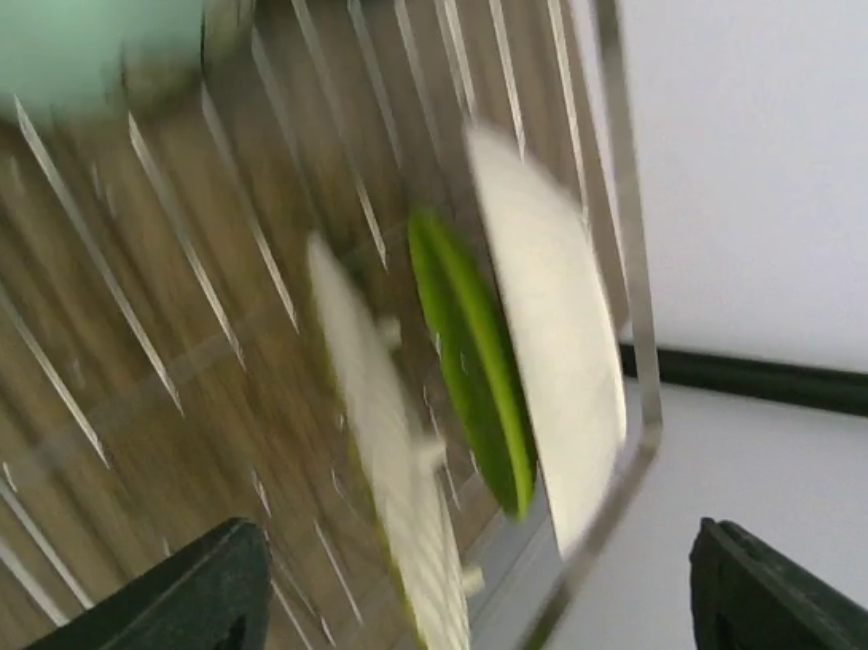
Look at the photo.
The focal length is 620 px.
In the camera's view, which direction should the gripper travel to get farther from the mug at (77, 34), left or right? Right
Would you need to add to the mug's x-coordinate to reach the centre's x? Yes
